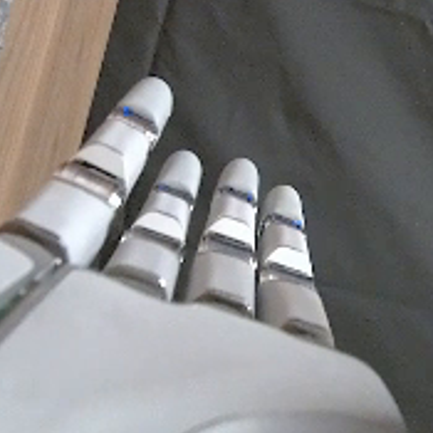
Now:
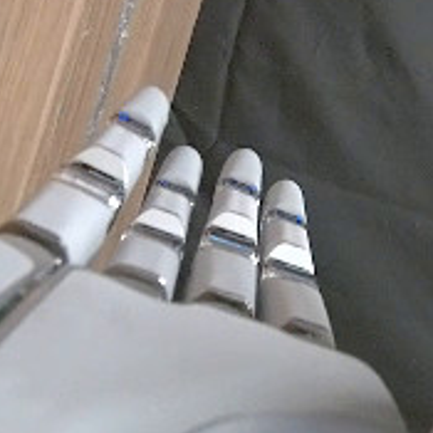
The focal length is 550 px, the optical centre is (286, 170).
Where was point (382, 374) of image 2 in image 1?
out of view
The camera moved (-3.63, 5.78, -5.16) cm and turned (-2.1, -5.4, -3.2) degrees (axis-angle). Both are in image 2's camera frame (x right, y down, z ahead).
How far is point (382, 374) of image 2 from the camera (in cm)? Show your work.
In image 1: out of view, so can't triangulate
Estimated depth ≈ 65.7 cm
